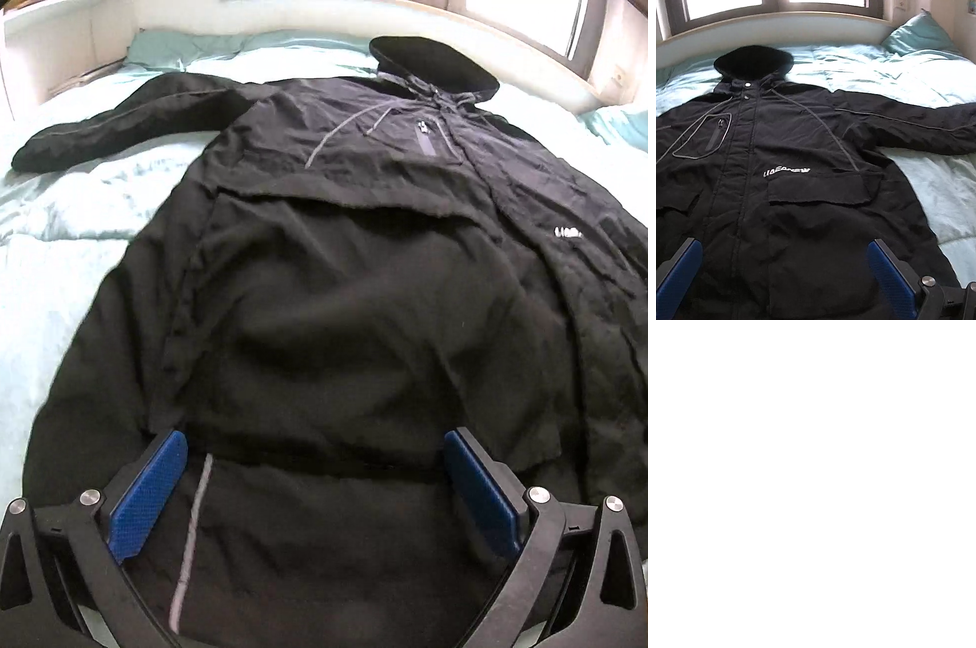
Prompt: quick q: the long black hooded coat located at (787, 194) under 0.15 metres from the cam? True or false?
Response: false

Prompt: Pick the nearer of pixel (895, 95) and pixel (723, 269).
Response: pixel (723, 269)

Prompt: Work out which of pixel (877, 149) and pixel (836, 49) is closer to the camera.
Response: pixel (877, 149)

